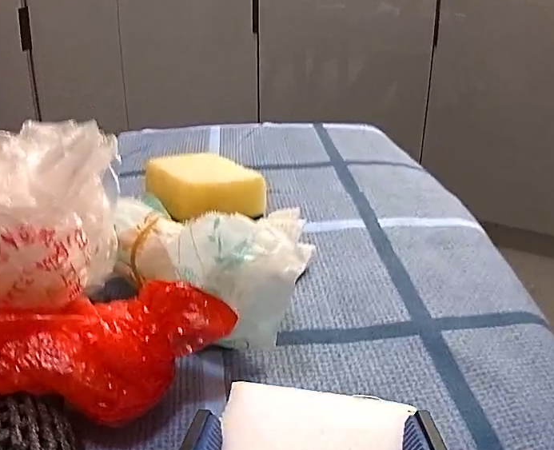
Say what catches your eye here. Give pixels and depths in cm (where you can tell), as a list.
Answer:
- white patterned bag [245, 256]: 19.1 cm
- black mesh scrubber [21, 444]

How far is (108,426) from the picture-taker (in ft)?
0.602

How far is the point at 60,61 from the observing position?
1407mm

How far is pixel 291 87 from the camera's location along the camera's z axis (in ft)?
3.984

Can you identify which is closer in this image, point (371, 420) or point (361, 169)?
point (371, 420)

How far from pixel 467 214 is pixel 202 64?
3.499 feet

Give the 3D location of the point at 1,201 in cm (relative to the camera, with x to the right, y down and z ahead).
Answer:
(-9.3, -1.1, 14.9)

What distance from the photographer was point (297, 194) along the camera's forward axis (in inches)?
14.37

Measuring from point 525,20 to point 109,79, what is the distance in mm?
1128

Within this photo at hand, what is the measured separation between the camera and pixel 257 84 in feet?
4.063

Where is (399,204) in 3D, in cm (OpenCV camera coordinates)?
(8.7, -1.6, 34.8)

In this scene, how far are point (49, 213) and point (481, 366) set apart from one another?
193mm

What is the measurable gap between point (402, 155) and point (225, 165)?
0.686 ft

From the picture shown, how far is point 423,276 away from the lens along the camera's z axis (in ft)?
0.894

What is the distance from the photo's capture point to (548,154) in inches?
41.29

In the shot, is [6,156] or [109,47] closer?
[6,156]

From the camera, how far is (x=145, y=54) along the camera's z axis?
1.305 m

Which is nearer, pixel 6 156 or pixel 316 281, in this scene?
pixel 6 156
